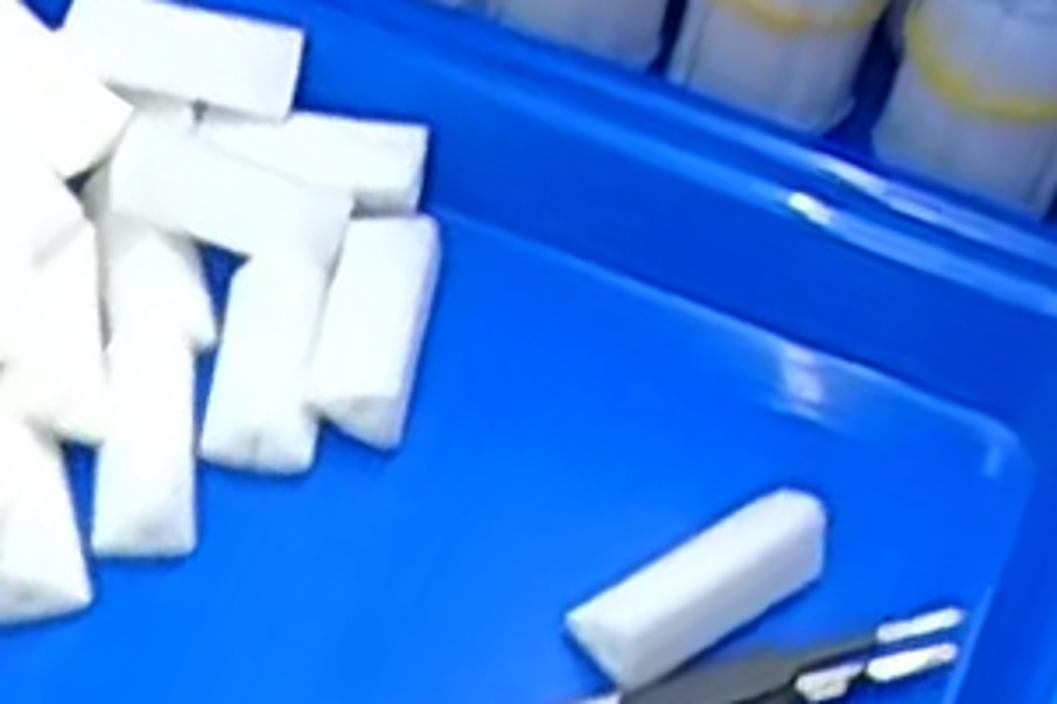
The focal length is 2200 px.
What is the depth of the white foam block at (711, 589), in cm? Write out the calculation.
Endpoints: (583, 657), (826, 511)
Physical span ≈ 4.8 cm
Span in the image = sqrt((826 - 583)^2 + (657 - 511)^2) = 283 px
Distance from the camera = focal length * physical span / span in the image = 2200 * 4.8 / 283 = 37.3 cm
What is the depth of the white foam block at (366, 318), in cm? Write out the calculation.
Endpoints: (400, 215), (350, 437)
Physical span ≈ 4.4 cm
Span in the image = sqrt((400 - 350)^2 + (437 - 215)^2) = 228 px
Distance from the camera = focal length * physical span / span in the image = 2200 * 4.4 / 228 = 42.5 cm
